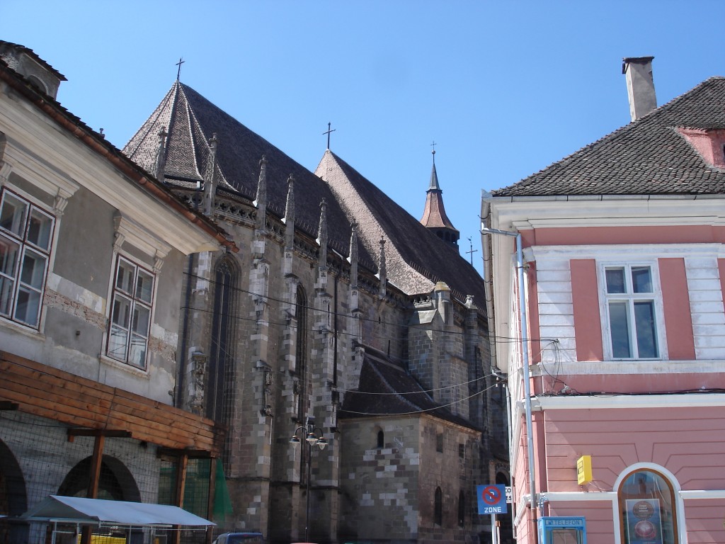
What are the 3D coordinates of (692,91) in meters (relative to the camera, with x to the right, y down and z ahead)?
(6.37, -3.49, 15.66)

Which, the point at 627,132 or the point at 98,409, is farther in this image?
the point at 627,132

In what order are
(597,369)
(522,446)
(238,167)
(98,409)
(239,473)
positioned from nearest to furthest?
1. (98,409)
2. (597,369)
3. (522,446)
4. (239,473)
5. (238,167)

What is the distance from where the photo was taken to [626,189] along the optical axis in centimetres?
1175

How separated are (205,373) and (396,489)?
870 cm

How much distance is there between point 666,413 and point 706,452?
690 mm

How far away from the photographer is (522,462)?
45.4ft

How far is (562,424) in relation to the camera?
10.9 metres

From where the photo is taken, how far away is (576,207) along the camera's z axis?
1172cm

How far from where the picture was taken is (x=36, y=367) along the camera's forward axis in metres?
8.42

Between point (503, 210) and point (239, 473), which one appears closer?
point (503, 210)

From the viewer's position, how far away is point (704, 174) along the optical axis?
40.2 feet

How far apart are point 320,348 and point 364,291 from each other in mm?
4736

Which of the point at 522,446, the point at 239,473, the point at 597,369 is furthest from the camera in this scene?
the point at 239,473

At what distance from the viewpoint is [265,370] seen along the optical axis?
25547 millimetres

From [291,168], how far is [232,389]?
1473 centimetres

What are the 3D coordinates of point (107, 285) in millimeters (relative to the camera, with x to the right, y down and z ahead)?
(-3315, 180, 10570)

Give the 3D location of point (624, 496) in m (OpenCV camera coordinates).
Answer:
(3.42, 2.93, 10.62)

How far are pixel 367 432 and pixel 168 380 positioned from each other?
62.0ft

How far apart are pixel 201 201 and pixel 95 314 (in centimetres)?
1600

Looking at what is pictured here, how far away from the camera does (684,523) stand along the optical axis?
34.1 ft

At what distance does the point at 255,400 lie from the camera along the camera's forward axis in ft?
83.4

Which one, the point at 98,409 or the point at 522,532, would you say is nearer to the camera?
the point at 98,409
